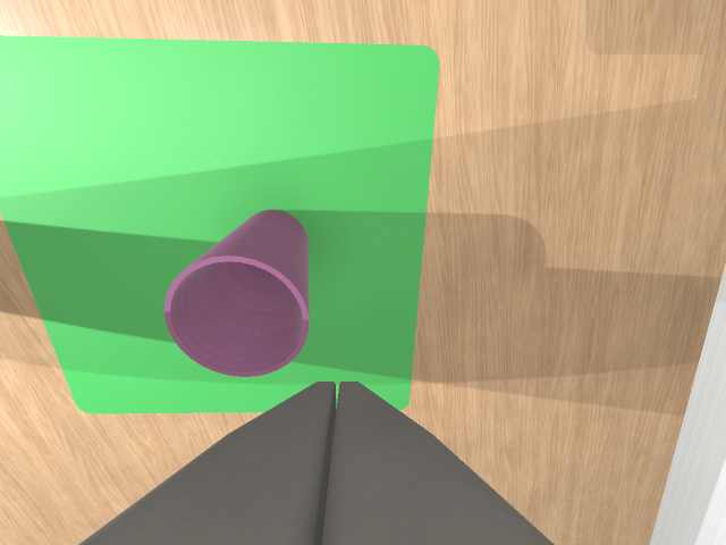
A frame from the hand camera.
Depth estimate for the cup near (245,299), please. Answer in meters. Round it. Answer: Around 0.26 m.
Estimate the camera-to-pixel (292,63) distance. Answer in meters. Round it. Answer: Around 0.24 m.
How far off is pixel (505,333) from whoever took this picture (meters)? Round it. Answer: Around 0.34 m.
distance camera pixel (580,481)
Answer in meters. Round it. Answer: Around 0.42 m.
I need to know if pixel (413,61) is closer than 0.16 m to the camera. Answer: No.
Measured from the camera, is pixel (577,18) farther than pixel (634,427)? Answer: No.
